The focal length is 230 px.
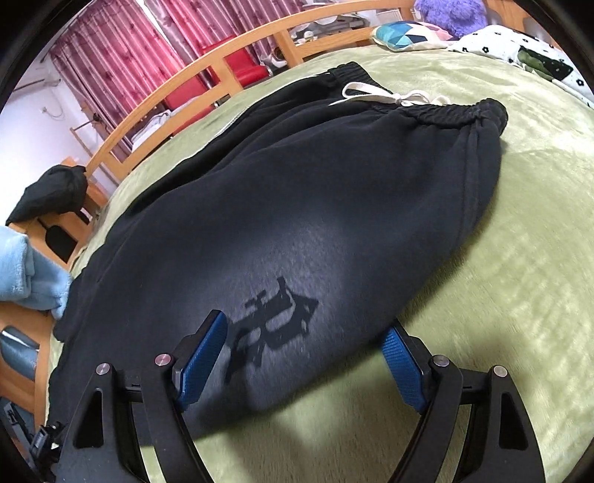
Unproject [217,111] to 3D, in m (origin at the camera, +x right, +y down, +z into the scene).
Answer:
(-0.309, -0.522, 0.691)

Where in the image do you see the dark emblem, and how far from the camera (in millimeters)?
(271, 327), 120 millimeters

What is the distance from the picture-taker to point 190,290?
170mm

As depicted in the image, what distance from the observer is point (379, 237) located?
123 mm

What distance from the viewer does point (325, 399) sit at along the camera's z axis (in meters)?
0.097

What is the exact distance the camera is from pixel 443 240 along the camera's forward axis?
9.7 cm

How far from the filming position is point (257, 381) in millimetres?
104

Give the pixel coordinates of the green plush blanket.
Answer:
[520, 260]

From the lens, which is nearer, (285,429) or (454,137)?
(285,429)

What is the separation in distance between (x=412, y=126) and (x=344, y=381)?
8.31 inches

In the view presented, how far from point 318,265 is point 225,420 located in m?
0.109

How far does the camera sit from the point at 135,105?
1425mm

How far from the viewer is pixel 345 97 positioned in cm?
24.1

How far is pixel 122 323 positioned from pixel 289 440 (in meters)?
0.214

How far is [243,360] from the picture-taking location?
0.372ft

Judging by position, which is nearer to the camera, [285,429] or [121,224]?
[285,429]

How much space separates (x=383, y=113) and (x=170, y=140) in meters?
0.875

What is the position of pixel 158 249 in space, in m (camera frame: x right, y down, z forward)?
(-0.141, -0.004, 0.197)

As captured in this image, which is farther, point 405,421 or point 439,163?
point 439,163
